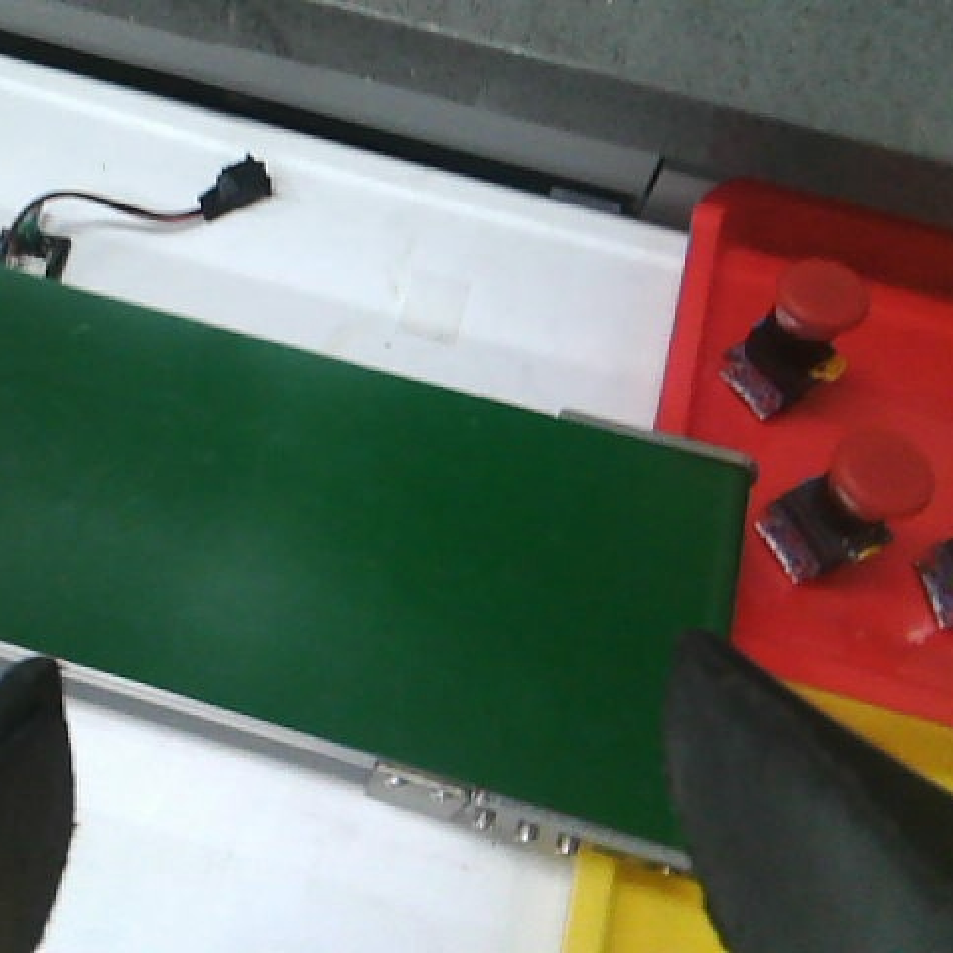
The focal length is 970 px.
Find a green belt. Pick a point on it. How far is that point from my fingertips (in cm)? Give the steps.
Where the fingertips would meet: at (375, 719), depth ≈ 11.7 cm
Green belt: at (187, 497), depth ≈ 36.4 cm
Ahead = object depth − fingertip depth = 36.4 − 11.7 = 24.7 cm
Right of the fingertips ≈ -6.9 cm
Down from the fingertips ≈ -1.6 cm
Distance = √(ahead² + right² + down²) = √(24.7² + (-6.9)² + (-1.6)²) = 25.7 cm
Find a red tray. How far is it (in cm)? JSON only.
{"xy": [920, 356], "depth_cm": 48.5}
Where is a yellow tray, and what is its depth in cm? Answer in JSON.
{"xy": [626, 916], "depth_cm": 36.8}
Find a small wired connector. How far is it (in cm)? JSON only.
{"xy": [225, 189], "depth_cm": 50.3}
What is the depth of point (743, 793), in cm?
9.5
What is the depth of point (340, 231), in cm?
50.9
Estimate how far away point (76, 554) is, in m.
0.353
